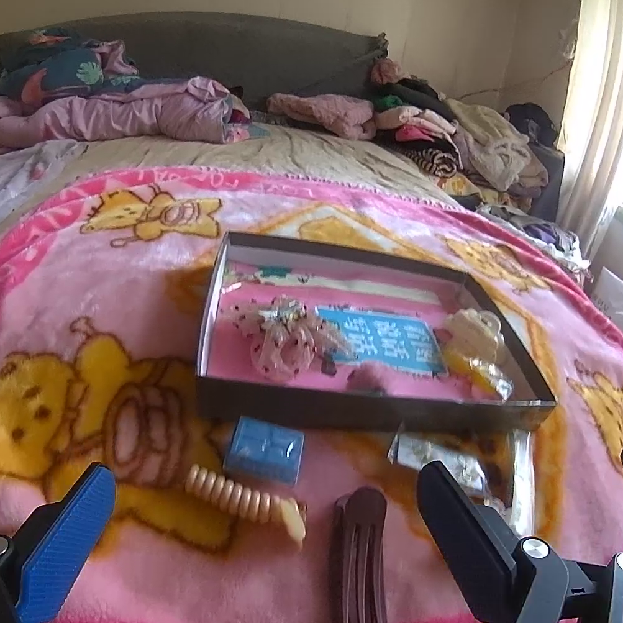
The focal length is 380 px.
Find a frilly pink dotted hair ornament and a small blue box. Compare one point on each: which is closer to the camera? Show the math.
Frilly pink dotted hair ornament: at (286, 335), depth ~ 29.0 cm
Small blue box: at (264, 450), depth ~ 21.8 cm
Comparison: 21.8 < 29.0
Answer: small blue box
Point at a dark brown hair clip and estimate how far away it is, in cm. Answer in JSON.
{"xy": [358, 574], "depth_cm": 18.2}
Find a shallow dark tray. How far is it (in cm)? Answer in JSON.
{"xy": [363, 411], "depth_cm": 25.1}
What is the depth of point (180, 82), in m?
1.012
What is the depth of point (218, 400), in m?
0.246
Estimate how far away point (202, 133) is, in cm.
105.0
